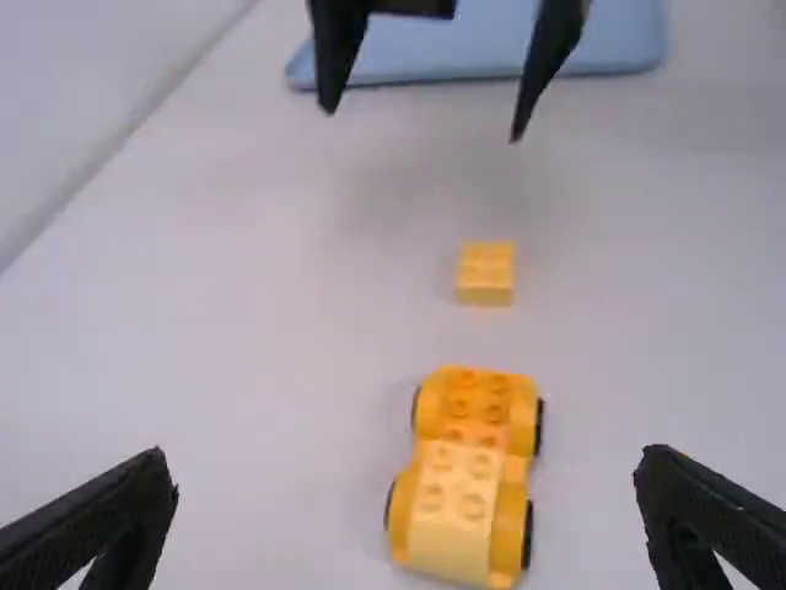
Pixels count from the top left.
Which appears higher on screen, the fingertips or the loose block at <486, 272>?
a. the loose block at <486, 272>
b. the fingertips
a.
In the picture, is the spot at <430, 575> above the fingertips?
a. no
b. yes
a.
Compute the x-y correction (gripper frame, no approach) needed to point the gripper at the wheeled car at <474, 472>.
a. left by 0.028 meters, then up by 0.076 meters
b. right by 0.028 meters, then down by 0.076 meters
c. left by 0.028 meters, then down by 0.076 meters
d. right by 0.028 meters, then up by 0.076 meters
b.
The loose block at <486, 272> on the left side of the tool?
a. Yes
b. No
b.
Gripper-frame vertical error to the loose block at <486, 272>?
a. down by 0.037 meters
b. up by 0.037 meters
a.
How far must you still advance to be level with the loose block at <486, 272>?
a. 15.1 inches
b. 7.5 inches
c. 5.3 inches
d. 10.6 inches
b.
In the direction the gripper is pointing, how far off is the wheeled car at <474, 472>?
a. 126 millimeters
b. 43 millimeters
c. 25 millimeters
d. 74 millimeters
d.
